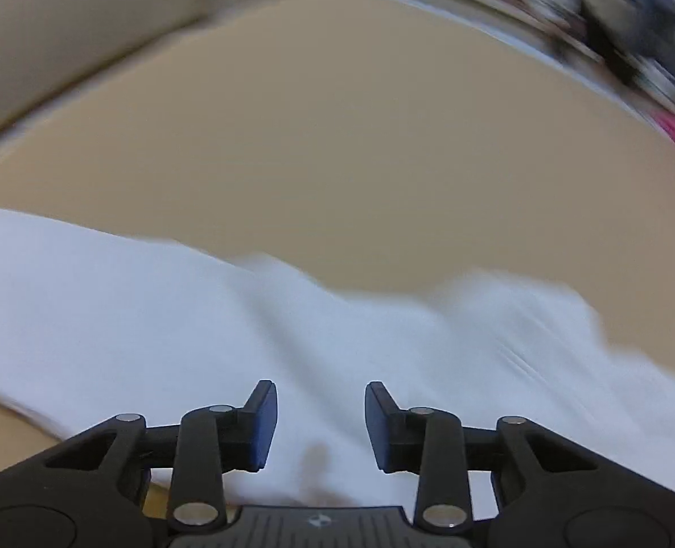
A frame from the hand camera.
**Next: pixel 119,376 or pixel 172,215, which is closer to the camera? Tell me briefly.**
Pixel 119,376 is nearer.

**Pixel 662,178 closer than 30 centimetres to the lens?**
No

**Does the camera see pixel 390,270 at a greater distance than pixel 348,306?**
Yes

**Quick one: pixel 41,304 or pixel 509,133, which is farther out from the camera? Tell me briefly.**
The farther one is pixel 509,133.

